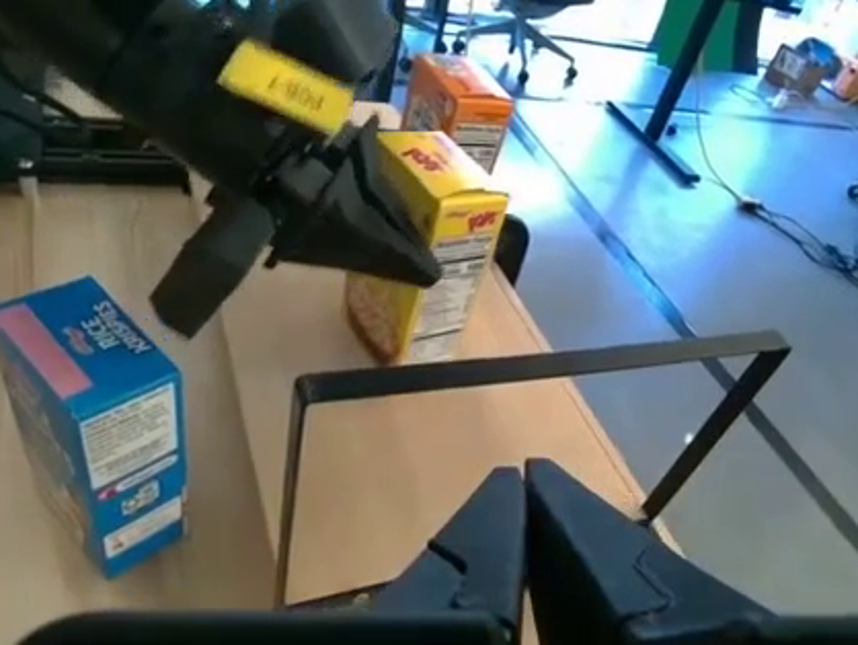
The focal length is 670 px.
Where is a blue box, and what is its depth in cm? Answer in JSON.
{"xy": [93, 381], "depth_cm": 24.5}
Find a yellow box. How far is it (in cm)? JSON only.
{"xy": [407, 319], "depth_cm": 36.5}
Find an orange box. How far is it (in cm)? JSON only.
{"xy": [458, 101], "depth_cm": 40.8}
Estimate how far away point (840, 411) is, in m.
2.007
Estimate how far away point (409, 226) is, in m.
0.316
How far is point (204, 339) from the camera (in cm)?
44.1
